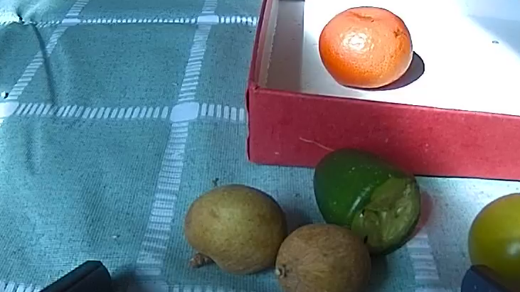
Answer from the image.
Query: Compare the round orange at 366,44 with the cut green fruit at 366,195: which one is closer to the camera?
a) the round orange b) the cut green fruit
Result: b
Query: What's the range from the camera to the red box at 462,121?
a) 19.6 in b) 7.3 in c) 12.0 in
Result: b
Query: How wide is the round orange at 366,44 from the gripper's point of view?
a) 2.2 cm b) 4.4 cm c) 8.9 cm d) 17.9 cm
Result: b
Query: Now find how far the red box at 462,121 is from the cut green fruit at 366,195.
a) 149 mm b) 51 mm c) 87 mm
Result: b
